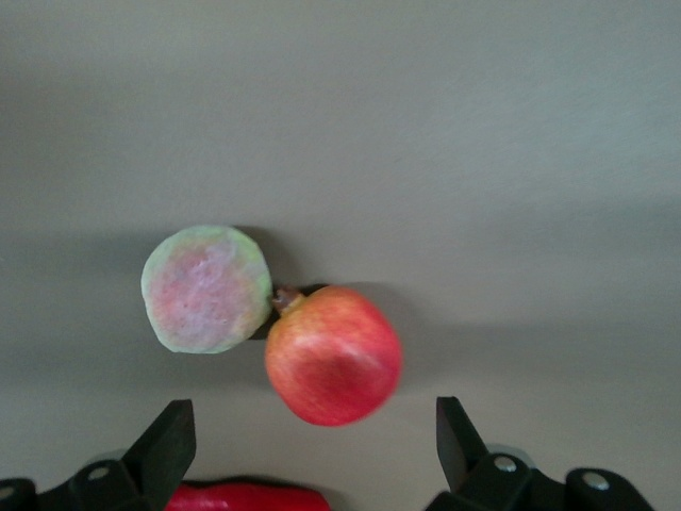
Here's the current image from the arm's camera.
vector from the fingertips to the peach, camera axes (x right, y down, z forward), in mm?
(-62, -43, 55)
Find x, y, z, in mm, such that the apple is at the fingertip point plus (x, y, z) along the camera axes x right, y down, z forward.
(6, -7, 55)
